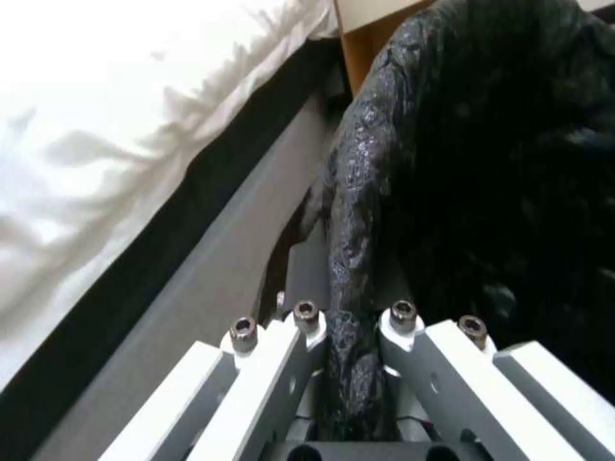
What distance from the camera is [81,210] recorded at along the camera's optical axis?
14.91 inches

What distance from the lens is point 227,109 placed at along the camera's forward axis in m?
0.620

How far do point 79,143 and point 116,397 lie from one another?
273 mm

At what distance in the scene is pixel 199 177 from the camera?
23.43 inches

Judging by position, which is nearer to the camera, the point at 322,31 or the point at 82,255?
the point at 82,255

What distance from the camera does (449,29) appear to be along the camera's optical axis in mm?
135

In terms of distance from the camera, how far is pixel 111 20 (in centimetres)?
43.9

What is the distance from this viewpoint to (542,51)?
15.5 cm

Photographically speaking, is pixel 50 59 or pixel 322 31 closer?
pixel 50 59

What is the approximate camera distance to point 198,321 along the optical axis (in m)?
0.571

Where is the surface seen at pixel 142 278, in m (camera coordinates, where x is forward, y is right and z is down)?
(0.488, -0.261, 0.053)

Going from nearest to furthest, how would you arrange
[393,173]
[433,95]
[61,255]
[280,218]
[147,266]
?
[393,173] < [433,95] < [61,255] < [147,266] < [280,218]

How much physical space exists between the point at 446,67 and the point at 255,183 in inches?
24.38

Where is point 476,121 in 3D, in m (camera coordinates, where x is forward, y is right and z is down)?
(0.171, 0.092, -0.046)

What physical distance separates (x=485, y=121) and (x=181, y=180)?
48.2 centimetres

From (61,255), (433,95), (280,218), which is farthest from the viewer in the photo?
(280,218)

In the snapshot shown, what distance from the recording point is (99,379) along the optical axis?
0.435m

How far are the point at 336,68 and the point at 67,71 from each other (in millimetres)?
1175

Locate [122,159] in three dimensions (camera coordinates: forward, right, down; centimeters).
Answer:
(42.3, -25.3, -7.6)

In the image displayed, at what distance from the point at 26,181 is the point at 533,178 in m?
0.462

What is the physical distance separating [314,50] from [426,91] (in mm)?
1002

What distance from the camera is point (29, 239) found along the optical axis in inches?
13.06

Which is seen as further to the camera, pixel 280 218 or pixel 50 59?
pixel 280 218
